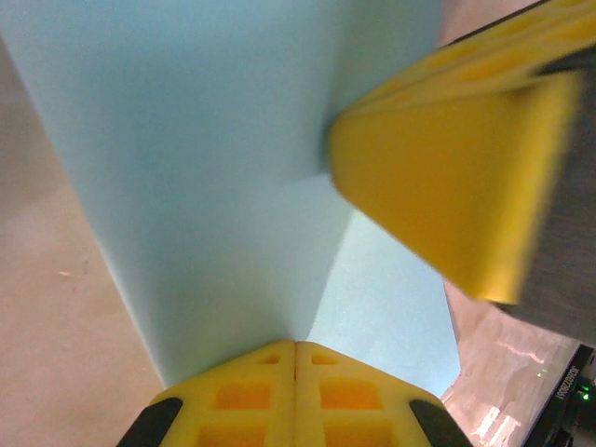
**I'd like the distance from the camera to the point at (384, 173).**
2.5 in

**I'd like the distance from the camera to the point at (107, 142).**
2.3 in

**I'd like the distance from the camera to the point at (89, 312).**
2.4 in

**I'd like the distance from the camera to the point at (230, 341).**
3.2 in

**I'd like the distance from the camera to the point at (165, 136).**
2.5 in

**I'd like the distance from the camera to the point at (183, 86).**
2.5 in

